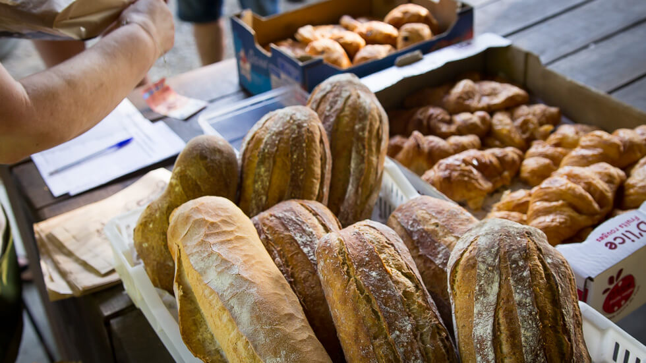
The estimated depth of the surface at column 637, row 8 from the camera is 1.8 meters.
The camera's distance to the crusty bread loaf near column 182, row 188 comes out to 1.1 meters.
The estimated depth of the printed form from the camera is 1.5 meters.
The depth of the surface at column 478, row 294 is 0.9 meters.
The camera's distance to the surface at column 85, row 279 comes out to 1.3 meters.
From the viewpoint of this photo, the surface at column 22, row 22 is 1.2 meters away.
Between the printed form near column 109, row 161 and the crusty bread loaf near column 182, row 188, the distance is 0.4 meters.
